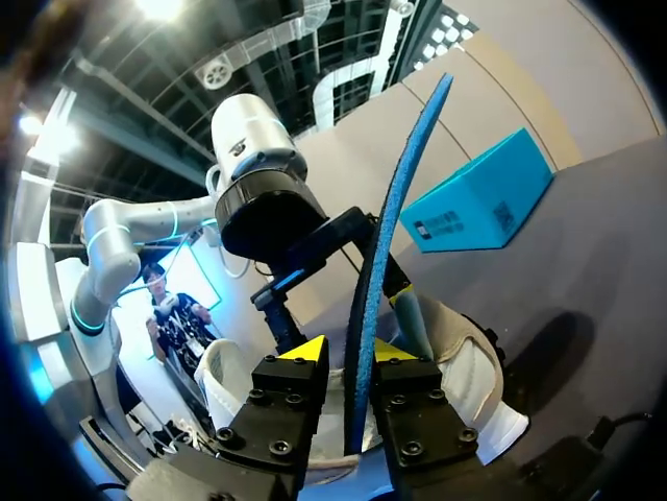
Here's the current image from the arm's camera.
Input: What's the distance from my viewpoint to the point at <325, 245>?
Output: 0.6 feet
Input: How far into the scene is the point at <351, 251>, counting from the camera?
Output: 5.5 feet
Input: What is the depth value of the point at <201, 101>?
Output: 10.0 feet
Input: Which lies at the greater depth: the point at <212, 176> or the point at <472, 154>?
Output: the point at <472, 154>
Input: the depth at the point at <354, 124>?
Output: 5.6 feet
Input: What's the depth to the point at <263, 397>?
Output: 0.2 feet
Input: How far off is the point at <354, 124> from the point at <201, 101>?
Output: 13.6 feet
